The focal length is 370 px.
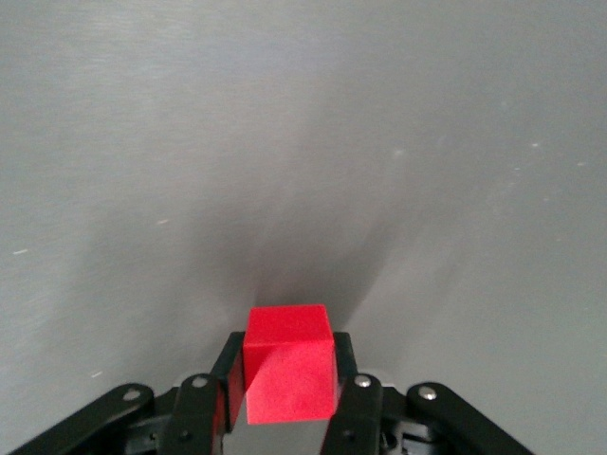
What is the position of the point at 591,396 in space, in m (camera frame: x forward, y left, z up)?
(0.246, -0.193, -0.113)

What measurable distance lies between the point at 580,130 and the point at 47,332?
0.917 feet

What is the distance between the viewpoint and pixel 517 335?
0.217 meters

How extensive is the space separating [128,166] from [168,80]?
37mm

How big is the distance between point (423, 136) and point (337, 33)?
0.062m

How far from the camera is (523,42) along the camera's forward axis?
18.2 cm

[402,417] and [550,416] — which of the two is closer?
[402,417]

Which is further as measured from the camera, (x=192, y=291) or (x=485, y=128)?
(x=485, y=128)

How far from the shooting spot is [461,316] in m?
0.202

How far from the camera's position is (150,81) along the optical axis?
13.8cm

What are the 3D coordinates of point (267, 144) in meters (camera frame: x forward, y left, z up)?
(0.156, 0.016, 0.036)

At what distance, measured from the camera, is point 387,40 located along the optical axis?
6.37 inches

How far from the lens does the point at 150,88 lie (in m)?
0.139

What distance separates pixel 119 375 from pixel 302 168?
0.118m

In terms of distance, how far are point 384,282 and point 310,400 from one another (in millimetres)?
69

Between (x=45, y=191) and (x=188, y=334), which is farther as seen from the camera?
(x=188, y=334)

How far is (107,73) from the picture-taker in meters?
0.133

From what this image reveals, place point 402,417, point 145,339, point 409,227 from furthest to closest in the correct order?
1. point 409,227
2. point 145,339
3. point 402,417

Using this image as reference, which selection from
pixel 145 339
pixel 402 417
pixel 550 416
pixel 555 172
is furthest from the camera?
pixel 550 416

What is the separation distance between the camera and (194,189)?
15.0 centimetres

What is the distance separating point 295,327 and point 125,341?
72 millimetres

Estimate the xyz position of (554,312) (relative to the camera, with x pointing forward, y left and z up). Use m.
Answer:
(0.223, -0.152, -0.051)

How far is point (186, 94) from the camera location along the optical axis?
0.143 meters
